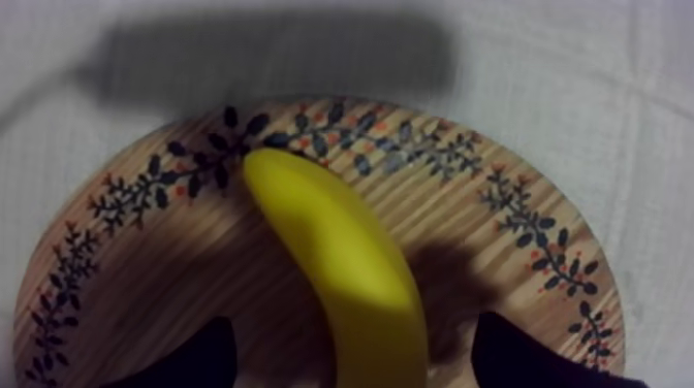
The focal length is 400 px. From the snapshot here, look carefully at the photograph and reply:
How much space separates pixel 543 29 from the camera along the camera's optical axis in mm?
167

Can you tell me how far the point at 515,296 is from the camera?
17.4 cm

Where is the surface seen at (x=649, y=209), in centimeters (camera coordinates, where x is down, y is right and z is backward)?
(0.7, 17.6, -18.4)

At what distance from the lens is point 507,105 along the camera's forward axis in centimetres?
17.0

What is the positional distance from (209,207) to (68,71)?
0.104 m

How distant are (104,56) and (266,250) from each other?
12.0 centimetres

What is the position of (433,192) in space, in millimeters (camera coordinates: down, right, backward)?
(-2, 36, -166)

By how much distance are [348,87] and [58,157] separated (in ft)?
0.484

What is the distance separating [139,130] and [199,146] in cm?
3.2

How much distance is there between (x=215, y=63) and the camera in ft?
0.522

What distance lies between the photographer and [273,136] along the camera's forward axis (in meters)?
0.159

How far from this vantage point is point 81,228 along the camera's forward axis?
158 millimetres

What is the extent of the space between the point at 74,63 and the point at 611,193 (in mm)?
284

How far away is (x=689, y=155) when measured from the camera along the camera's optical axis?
18.3cm

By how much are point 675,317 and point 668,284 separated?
0.032 metres

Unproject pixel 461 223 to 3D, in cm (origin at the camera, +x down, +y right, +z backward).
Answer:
(1.1, 4.9, -16.8)

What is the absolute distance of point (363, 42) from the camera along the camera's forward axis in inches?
6.37

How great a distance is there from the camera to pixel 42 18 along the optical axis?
150mm
